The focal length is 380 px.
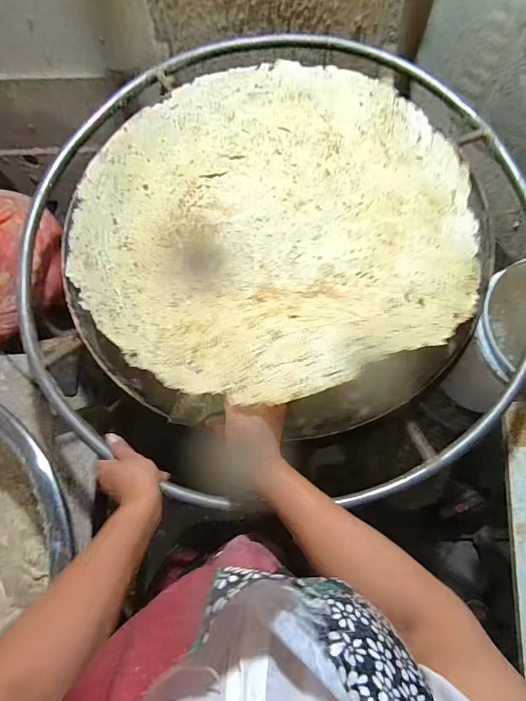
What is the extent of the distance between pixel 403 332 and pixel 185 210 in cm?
38.8

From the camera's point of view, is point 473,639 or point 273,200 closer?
point 473,639

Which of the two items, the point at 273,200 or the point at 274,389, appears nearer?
the point at 274,389

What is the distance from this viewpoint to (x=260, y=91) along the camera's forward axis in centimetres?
70.0

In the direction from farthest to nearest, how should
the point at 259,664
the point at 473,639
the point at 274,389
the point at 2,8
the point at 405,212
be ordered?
the point at 2,8 → the point at 405,212 → the point at 274,389 → the point at 473,639 → the point at 259,664

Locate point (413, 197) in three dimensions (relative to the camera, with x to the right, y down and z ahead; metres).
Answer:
(0.240, -0.237, 0.596)

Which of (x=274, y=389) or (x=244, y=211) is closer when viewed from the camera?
(x=274, y=389)

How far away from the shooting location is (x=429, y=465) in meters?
0.484

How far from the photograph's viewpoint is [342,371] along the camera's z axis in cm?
41.0

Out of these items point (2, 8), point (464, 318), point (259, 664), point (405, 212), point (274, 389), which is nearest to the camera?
point (259, 664)

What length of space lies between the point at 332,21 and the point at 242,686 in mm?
1071

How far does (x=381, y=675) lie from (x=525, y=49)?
3.180ft

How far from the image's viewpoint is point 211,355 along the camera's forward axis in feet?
1.594

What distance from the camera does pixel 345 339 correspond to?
0.449 meters

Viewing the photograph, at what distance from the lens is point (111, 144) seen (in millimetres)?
691

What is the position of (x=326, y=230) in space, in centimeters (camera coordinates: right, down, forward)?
(10.1, -17.9, 58.9)

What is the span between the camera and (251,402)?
1.368ft

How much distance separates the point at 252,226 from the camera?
605mm

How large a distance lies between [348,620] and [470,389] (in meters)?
0.837

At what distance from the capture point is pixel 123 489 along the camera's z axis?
18.71 inches

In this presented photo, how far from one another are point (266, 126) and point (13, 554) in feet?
2.687

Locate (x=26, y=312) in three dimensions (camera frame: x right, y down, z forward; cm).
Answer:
(-35.9, -5.4, 64.3)

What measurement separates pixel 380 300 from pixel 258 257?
0.192 meters
